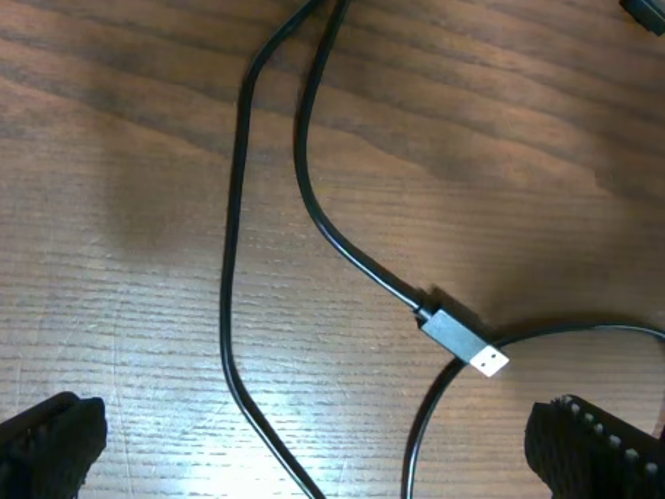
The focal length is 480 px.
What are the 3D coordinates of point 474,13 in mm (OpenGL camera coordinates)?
(56, 93, -190)

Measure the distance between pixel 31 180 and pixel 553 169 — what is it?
0.676ft

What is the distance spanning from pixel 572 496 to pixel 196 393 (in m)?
0.14

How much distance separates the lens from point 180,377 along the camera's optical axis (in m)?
0.18

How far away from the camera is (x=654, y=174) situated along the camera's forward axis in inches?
8.61

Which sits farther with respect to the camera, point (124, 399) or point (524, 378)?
point (524, 378)

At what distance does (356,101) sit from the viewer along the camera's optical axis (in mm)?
184

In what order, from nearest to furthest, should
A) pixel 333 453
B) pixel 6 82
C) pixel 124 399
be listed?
pixel 6 82 < pixel 124 399 < pixel 333 453

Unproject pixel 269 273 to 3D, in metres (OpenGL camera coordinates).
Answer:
(-0.025, -0.009, -0.185)

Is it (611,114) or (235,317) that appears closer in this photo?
(235,317)

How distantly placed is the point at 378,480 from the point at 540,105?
17.6cm

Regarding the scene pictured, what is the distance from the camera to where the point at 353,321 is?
0.642 feet

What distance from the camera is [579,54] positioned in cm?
20.2

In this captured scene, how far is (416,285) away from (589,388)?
0.11 metres

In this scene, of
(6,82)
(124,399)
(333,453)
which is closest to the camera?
(6,82)

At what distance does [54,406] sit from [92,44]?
0.13 metres

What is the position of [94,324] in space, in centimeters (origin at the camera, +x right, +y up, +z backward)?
(-8.9, -2.8, -17.3)

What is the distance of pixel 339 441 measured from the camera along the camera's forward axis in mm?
202

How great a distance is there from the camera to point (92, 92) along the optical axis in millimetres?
163

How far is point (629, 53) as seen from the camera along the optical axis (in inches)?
8.16

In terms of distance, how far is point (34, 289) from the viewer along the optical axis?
0.547 feet

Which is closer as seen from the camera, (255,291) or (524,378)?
(255,291)

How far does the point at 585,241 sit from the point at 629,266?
0.03 meters
